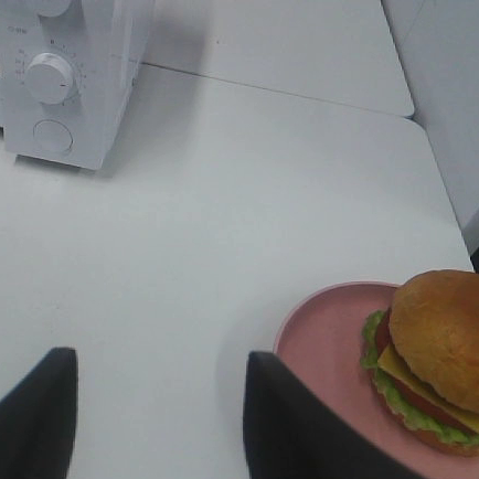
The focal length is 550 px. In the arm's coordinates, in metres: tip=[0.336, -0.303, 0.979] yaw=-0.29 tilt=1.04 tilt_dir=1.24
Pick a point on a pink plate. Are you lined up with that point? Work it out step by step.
Pink plate: at (322, 332)
Spot straight below the gripper: below the image
Offset right in the image ≈ 0.151 m
Offset up in the image ≈ 0.164 m
Image right, in the arm's axes = (cos(yaw), sin(yaw)) = (cos(-0.29), sin(-0.29)) = (0.958, -0.286)
Image up, in the arm's axes = (-sin(yaw), cos(yaw)) = (0.286, 0.958)
Move = offset right · image right + offset up · image up = 0.151 · (0.958, -0.286) + 0.164 · (0.286, 0.958) = (0.192, 0.114) m
Target = tip + move = (0.336, -0.303) + (0.192, 0.114) = (0.528, -0.189) m
Length of the move = √(0.192² + 0.114²) = 0.223 m
Lined up (within 0.02 m)? 0.223 ≥ 0.02, so no
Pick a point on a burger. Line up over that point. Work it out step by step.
Burger: at (453, 358)
Spot straight below the gripper: below the image
Offset right in the image ≈ 0.205 m
Offset up in the image ≈ 0.113 m
Image right, in the arm's axes = (cos(yaw), sin(yaw)) = (cos(-0.29), sin(-0.29)) = (0.958, -0.286)
Image up, in the arm's axes = (-sin(yaw), cos(yaw)) = (0.286, 0.958)
Move = offset right · image right + offset up · image up = 0.205 · (0.958, -0.286) + 0.113 · (0.286, 0.958) = (0.229, 0.050) m
Target = tip + move = (0.336, -0.303) + (0.229, 0.050) = (0.565, -0.253) m
Length of the move = √(0.229² + 0.050²) = 0.234 m
Lined up before the move (within 0.02 m)? 0.234 ≥ 0.02, so no
